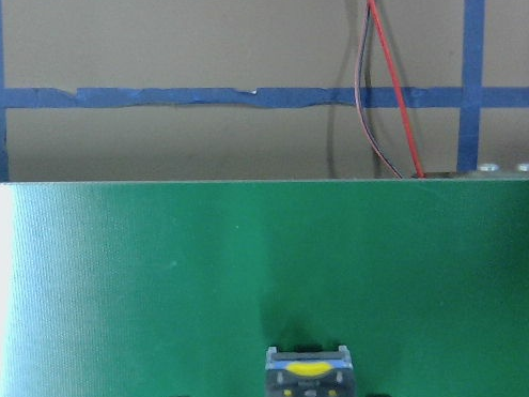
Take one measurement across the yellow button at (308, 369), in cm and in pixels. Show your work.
Physical size ≈ 1.5 cm
Endpoints: (286, 369), (330, 369)
Apparent size = 330 - 286 = 44 px
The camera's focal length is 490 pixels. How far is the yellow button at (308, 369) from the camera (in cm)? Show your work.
Distance from the camera = focal length × physical size / apparent size = 490 × 1.5 / 44 = 16.7 cm
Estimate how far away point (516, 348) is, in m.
0.189
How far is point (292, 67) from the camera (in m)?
0.243
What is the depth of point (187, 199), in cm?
18.5
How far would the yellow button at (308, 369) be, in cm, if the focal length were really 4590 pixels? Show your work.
Distance from the camera = focal length × physical size / apparent size = 4590 × 1.5 / 44 = 156.5 cm
